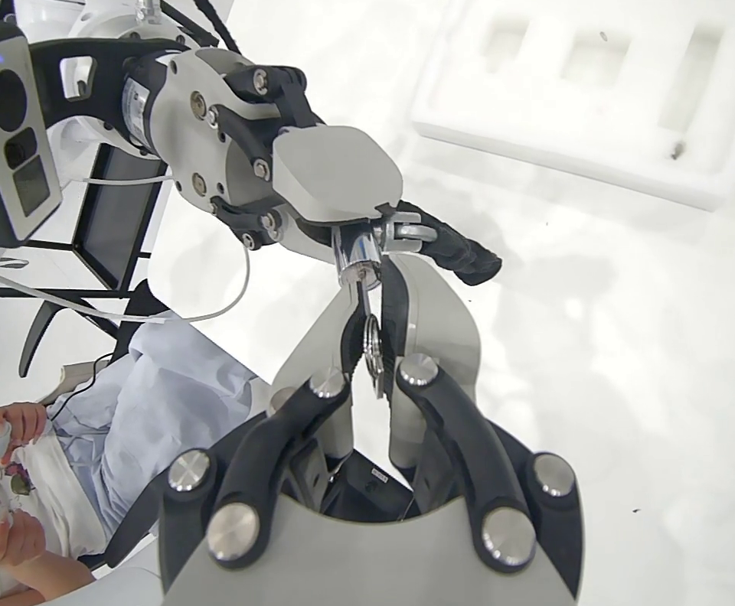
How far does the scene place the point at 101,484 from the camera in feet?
2.35

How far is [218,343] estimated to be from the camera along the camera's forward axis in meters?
0.59

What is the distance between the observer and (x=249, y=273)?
1.828 ft

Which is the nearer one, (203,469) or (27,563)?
(203,469)

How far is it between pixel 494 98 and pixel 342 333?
360 millimetres

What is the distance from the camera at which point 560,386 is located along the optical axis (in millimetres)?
362

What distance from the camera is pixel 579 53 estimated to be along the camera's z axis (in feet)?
1.04

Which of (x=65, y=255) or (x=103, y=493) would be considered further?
(x=65, y=255)

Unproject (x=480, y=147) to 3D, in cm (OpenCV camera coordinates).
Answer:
(12.2, -17.1, 38.4)

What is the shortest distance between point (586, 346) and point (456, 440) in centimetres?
34.4

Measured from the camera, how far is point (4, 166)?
11.3 centimetres

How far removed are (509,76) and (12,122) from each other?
392 mm

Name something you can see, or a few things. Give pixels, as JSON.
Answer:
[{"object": "key ring", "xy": [370, 343]}]

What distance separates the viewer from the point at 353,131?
0.505ft

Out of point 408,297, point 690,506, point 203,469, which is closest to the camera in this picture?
point 203,469

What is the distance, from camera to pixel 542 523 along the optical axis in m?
0.06

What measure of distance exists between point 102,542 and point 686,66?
1.14 meters

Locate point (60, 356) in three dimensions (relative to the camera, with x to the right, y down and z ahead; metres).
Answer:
(-1.684, 0.291, 2.028)
